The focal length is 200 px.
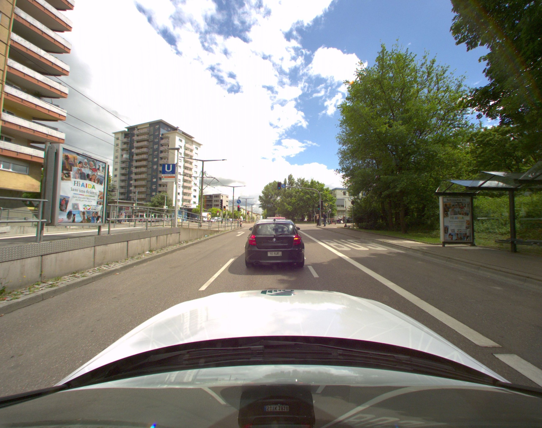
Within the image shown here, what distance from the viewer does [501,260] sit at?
19.7 ft

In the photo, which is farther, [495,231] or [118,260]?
[495,231]

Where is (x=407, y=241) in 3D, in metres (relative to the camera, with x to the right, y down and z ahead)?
(7.03, 1.47, 10.72)

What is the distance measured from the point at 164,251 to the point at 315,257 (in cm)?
589

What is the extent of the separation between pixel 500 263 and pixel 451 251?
1819 mm

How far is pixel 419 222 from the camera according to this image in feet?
61.2

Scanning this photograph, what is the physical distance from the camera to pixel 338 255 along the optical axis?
24.9ft

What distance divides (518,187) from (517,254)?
254 cm

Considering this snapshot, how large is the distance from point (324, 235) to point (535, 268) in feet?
35.0

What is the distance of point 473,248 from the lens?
8163 millimetres

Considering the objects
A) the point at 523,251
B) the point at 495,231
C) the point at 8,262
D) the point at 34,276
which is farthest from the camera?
the point at 495,231

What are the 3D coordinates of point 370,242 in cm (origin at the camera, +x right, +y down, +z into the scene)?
(529, 163, 1123)

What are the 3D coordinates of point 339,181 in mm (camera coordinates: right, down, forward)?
(7568, -3640, 23566)

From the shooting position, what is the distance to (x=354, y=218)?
2219 cm

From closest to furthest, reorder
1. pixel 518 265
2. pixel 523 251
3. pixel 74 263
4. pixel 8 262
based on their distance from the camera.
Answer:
pixel 8 262 → pixel 74 263 → pixel 518 265 → pixel 523 251

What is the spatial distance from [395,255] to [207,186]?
2634cm

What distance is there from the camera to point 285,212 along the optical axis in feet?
240

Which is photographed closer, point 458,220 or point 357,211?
point 458,220

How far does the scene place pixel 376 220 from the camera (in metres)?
19.9

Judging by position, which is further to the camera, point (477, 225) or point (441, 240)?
point (477, 225)

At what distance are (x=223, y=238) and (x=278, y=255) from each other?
9.17m

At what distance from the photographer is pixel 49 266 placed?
4365 mm

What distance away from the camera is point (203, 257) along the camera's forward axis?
735cm
